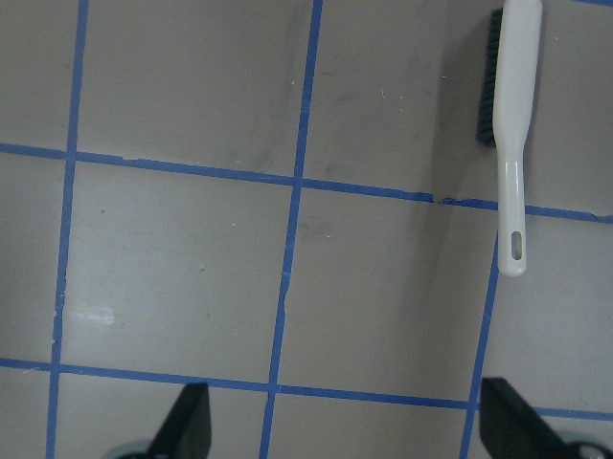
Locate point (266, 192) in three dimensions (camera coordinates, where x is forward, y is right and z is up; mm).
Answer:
(489, -45, 43)

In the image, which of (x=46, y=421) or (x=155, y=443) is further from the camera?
(x=46, y=421)

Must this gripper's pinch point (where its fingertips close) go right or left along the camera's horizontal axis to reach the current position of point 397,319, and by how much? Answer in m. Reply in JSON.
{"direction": "right", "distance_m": 0.091}

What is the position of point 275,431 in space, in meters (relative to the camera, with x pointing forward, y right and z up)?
(0.519, -0.038, -0.235)

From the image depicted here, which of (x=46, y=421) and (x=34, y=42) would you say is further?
(x=46, y=421)

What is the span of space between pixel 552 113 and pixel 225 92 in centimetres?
36.2

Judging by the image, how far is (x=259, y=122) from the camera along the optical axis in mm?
481

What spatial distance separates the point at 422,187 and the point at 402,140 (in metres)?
0.058

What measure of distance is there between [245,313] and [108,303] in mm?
152

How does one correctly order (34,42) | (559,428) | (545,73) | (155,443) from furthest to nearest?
(559,428), (545,73), (34,42), (155,443)

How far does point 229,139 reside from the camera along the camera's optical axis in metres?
0.481

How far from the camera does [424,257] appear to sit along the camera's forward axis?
1.661 ft

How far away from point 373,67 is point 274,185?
0.166m

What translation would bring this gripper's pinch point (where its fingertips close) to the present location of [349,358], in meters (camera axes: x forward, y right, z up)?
(0.354, 0.036, -0.089)

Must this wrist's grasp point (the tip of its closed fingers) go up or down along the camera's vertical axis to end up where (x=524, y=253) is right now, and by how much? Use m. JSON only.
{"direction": "up", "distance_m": 0.036}

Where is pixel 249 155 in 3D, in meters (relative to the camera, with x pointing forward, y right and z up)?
(0.484, -0.063, 0.083)

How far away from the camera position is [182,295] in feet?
1.628

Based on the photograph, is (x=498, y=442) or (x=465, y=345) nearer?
(x=498, y=442)

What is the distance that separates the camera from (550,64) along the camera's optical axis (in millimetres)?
489

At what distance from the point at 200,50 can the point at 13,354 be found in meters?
0.394

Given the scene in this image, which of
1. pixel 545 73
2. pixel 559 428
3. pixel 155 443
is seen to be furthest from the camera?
pixel 559 428

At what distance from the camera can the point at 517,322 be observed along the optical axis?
20.49 inches

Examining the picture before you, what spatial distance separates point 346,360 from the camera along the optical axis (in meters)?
0.514

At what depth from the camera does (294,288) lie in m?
0.502

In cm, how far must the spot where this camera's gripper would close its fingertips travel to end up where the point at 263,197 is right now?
34.8

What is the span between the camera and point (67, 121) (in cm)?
47.0

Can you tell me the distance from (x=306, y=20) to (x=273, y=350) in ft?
1.198
